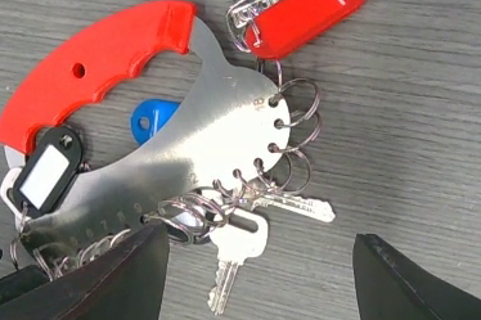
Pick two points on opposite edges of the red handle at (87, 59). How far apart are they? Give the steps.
Actual size: about 2.7 cm
Edge pixels: (73, 36), (107, 90)
Apparent size = sqrt((107 - 73)^2 + (90 - 36)^2) = 64 px
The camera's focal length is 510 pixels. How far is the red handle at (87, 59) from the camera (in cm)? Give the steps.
Distance from the camera = focal length * actual size / apparent size = 510 * 2.7 / 64 = 21.5 cm
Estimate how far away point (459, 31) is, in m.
0.181
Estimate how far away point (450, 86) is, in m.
0.185
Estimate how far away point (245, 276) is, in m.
0.222
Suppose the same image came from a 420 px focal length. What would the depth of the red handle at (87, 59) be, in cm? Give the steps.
Distance from the camera = focal length * actual size / apparent size = 420 * 2.7 / 64 = 17.7 cm
